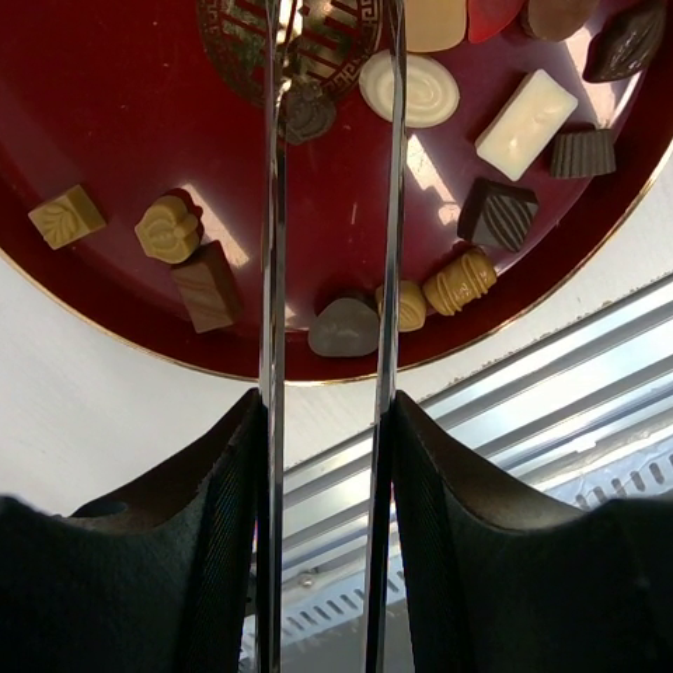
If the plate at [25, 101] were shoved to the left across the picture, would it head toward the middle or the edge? the edge
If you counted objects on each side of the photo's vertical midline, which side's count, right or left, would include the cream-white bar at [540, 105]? right
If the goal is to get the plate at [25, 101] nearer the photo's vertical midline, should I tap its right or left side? left
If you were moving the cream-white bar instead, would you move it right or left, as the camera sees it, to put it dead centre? left
